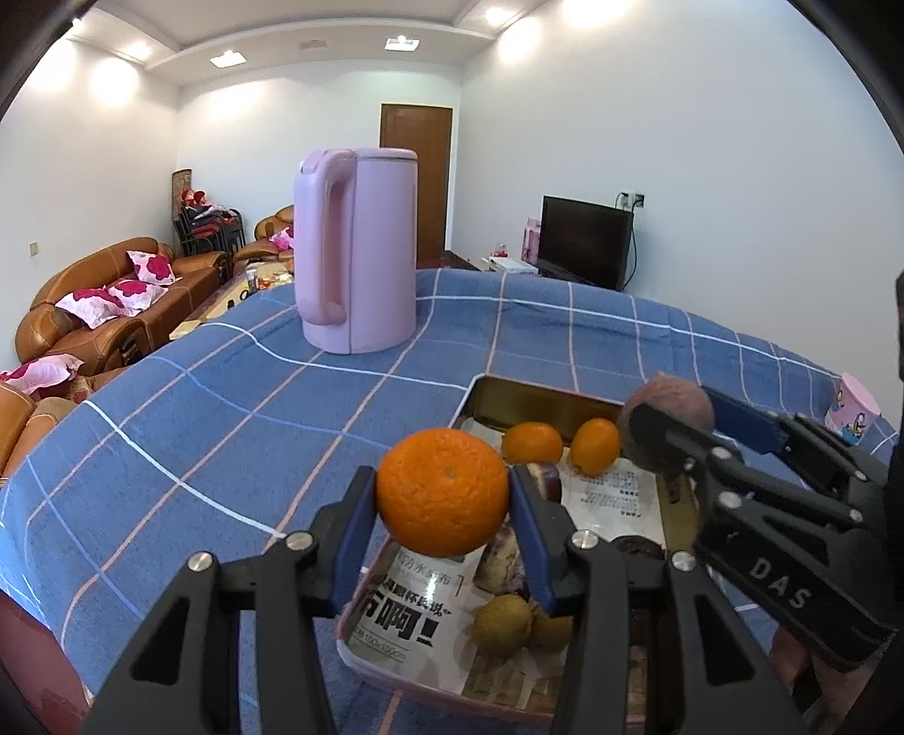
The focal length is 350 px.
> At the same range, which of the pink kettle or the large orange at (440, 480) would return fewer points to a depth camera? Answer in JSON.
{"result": "the large orange"}
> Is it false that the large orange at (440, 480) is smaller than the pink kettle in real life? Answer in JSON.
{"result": "no"}
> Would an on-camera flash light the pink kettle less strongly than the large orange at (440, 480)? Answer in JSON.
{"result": "yes"}
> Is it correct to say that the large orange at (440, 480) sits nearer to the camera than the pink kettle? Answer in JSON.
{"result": "yes"}
